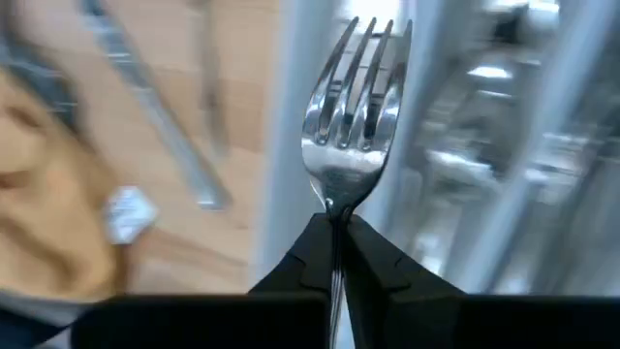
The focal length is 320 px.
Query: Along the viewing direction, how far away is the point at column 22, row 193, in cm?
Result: 27.2 cm
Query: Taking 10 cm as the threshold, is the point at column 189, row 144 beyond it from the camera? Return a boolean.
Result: true
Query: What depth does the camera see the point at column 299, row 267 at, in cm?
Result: 6.8 cm
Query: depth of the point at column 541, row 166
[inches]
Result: 5.7 in
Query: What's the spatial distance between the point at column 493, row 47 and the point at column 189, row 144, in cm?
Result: 20.9 cm
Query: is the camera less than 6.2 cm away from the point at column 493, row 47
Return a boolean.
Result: false
